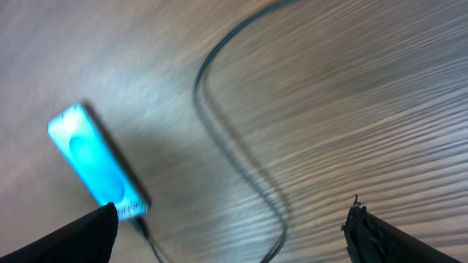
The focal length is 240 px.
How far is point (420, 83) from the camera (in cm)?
17.4
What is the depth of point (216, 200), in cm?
25.9
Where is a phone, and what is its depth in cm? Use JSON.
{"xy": [77, 134], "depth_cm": 26.8}
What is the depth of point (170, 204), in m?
0.277
